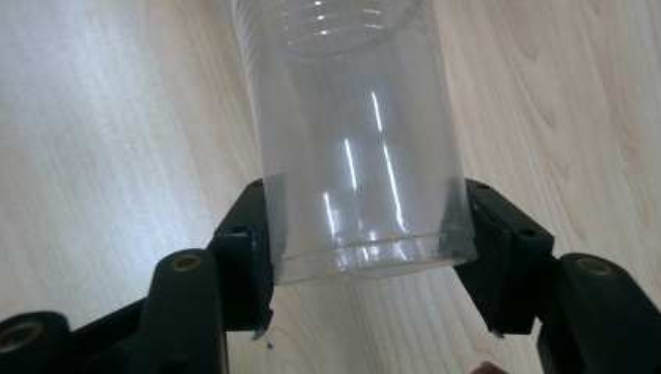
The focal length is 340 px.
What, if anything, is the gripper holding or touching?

The gripper is holding a clear plastic cup between its fingers.

Tell me how far it is between the cup at (353, 140) and the spot at pixel (125, 41).

16.4 centimetres.

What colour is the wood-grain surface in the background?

Light brown or beige

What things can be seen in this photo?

A clear plastic cup, black gripper fingers, a wood-grain surface

Let me know how far beyond the cup at (353, 140) the spot at pixel (140, 139) sits along the viewing direction.

10.3 centimetres.

